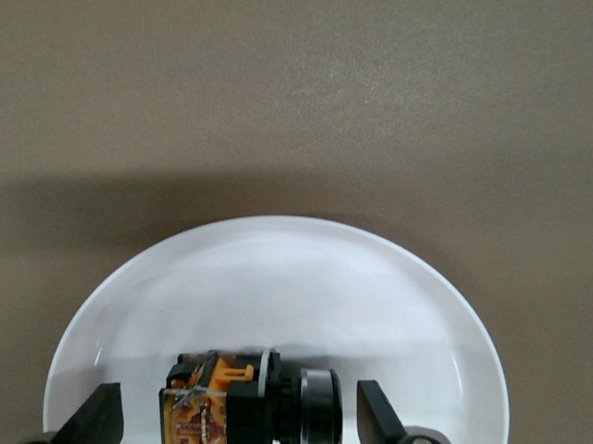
Prompt: Compute the lateral displacement of the plate at (326, 293) from the center of the fingertips. Measure in centimeters. Digits only. Use signs: + is right.
Response: +3.5

